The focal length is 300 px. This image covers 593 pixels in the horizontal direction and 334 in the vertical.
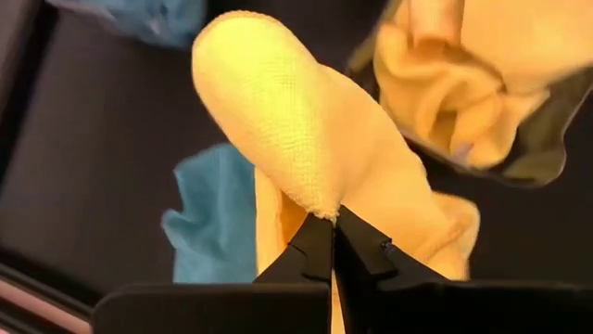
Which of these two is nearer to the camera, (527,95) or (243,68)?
(243,68)

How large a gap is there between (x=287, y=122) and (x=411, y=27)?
0.200 m

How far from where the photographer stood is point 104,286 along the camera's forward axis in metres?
0.371

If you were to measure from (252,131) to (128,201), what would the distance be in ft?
1.097

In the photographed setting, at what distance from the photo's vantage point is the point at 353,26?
0.330 meters

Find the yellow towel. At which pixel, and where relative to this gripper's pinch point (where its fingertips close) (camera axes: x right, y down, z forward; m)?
(319, 206), offset (-0.004, -0.007, -0.012)

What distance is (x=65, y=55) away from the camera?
1.285 ft

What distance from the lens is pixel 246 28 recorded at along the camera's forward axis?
0.346ft

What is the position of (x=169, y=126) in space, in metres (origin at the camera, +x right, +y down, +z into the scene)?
(-0.158, -0.053, 0.364)

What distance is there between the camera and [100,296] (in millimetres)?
368

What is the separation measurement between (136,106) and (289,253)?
1.237 feet

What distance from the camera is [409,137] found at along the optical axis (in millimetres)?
264

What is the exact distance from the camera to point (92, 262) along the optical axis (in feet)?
1.231

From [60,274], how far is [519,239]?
536mm

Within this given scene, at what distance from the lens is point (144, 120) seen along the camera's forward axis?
369mm

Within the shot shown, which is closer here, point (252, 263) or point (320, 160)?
point (320, 160)

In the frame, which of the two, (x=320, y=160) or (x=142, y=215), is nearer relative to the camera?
(x=320, y=160)

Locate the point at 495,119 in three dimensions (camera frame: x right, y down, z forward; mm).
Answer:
(151, -39, 228)
